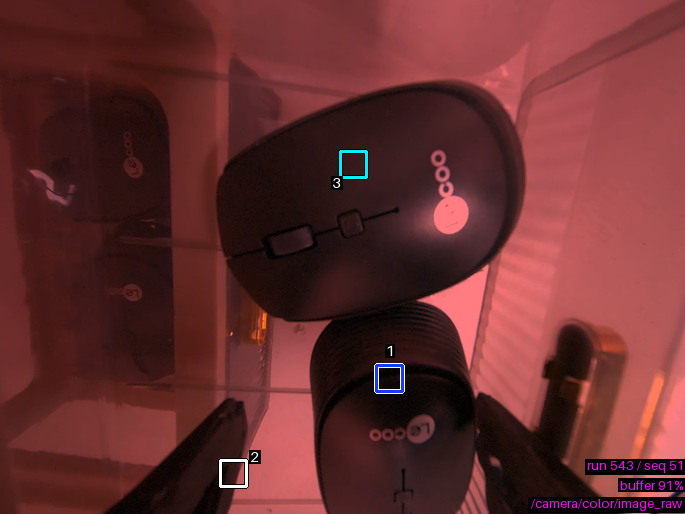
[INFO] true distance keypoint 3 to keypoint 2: 3.9 in.
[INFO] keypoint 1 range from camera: 3.6 in.
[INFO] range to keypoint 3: 3.3 in.
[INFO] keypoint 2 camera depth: 3.8 in.
